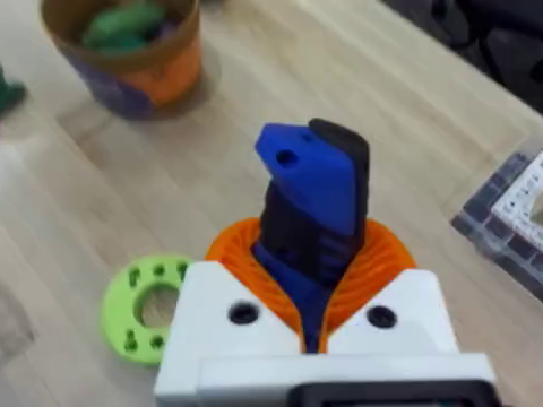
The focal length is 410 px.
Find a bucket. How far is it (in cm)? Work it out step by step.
Pixel: (139, 80)
Endpoints: (67, 59), (200, 59)
Apparent span = 200 - 67 = 133 px
Real span ~ 11.9 cm
Depth = focal length * real span / apparent span = 410 * 11.9 / 133 = 36.7 cm
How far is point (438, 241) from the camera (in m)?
0.392
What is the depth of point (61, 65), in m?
0.456
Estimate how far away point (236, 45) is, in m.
0.485
